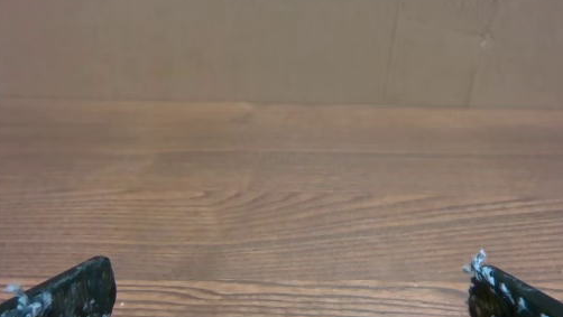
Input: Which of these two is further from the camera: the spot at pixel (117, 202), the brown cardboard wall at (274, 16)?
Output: the brown cardboard wall at (274, 16)
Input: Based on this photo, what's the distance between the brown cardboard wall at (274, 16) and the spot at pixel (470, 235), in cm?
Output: 40.8 cm
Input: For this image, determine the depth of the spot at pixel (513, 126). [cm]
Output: 54.9 cm
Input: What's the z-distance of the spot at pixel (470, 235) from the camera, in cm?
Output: 34.5 cm
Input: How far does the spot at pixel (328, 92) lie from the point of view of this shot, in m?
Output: 0.611 m
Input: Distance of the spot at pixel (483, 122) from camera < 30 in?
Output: yes
